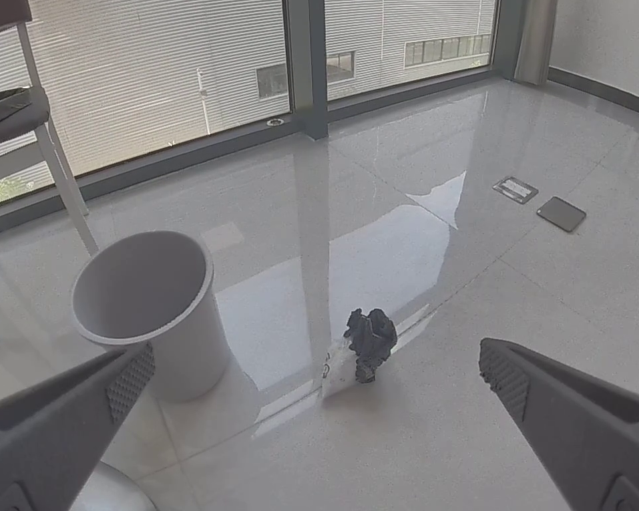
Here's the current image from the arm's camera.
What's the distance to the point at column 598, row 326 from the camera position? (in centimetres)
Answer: 65.0
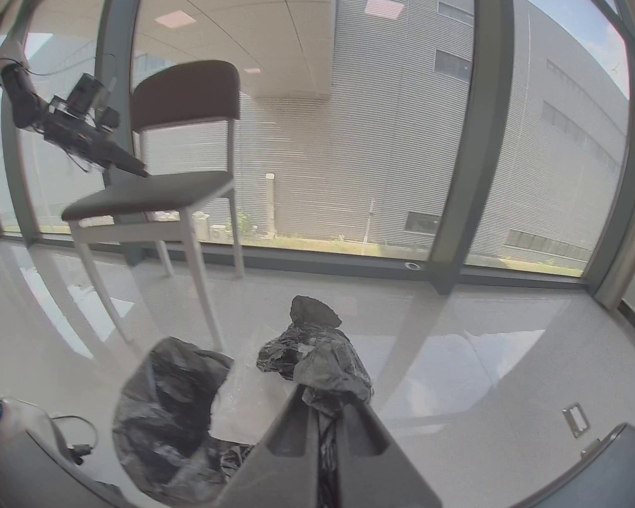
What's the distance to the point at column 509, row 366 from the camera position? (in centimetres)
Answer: 51.1
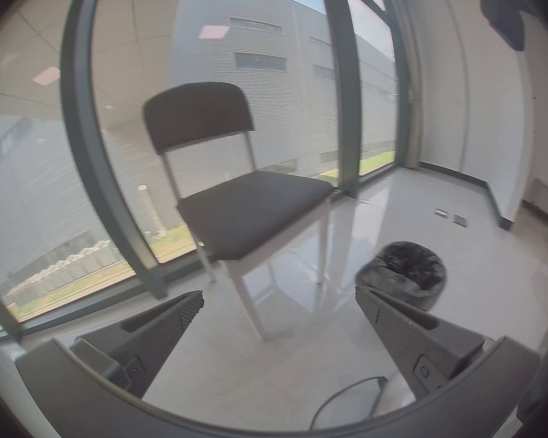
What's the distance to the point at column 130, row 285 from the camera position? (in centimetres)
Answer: 63.5
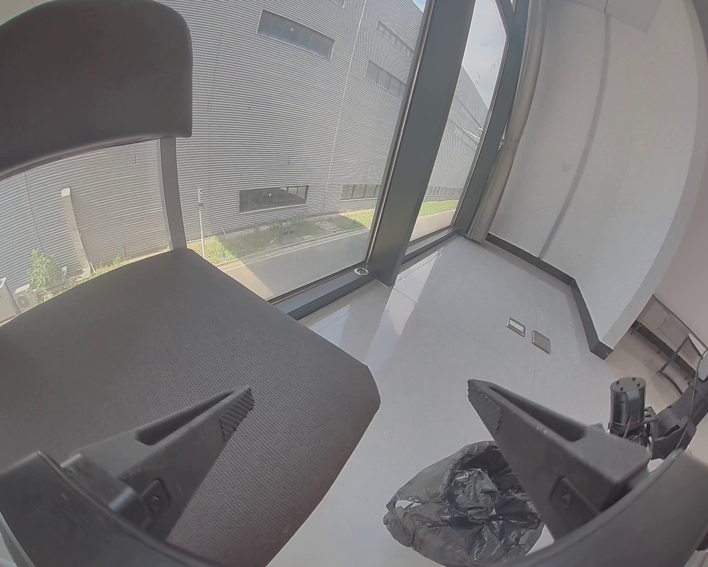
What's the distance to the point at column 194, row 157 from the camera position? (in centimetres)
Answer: 40.5
